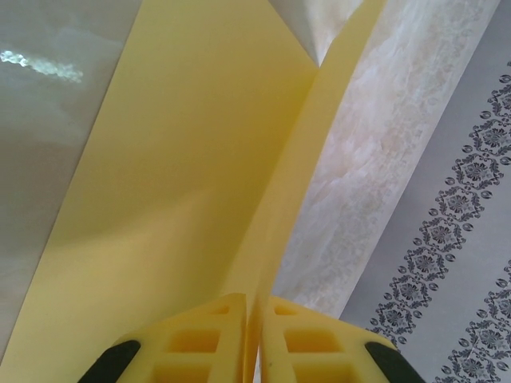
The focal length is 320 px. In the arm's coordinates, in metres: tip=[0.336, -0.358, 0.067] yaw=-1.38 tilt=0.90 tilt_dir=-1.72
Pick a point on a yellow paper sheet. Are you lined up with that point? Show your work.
Yellow paper sheet: at (181, 205)
Spot straight below the gripper: (153, 229)
Error right in the picture ≈ 0.014 m
Error up in the picture ≈ 0.003 m
Picture right, in the arm's axes = (cos(yaw), sin(yaw)) = (cos(-1.38), sin(-1.38)) = (0.190, -0.982)
Picture up, in the arm's axes = (-sin(yaw), cos(yaw)) = (0.982, 0.190)
Move = error right · picture right + error up · picture up = 0.014 · (0.190, -0.982) + 0.003 · (0.982, 0.190) = (0.006, -0.013) m
Goal = tip + move = (0.336, -0.358) + (0.006, -0.013) = (0.342, -0.371) m
Length of the move = √(0.006² + (-0.013)²) = 0.014 m
Lined up (within 0.02 m)? 0.014 < 0.02, so yes
